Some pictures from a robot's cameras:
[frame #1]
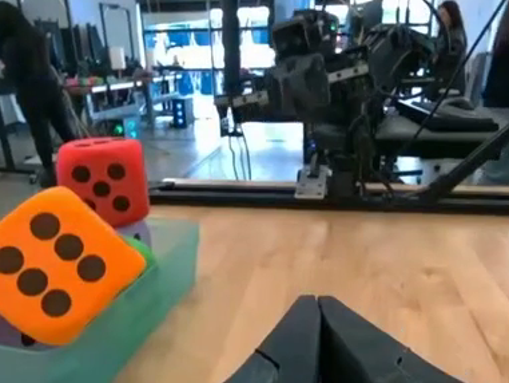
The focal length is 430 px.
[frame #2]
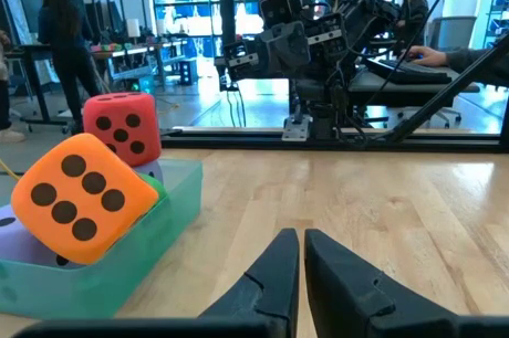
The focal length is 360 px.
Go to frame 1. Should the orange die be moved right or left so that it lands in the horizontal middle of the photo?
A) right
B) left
A
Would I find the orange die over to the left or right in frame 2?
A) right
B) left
B
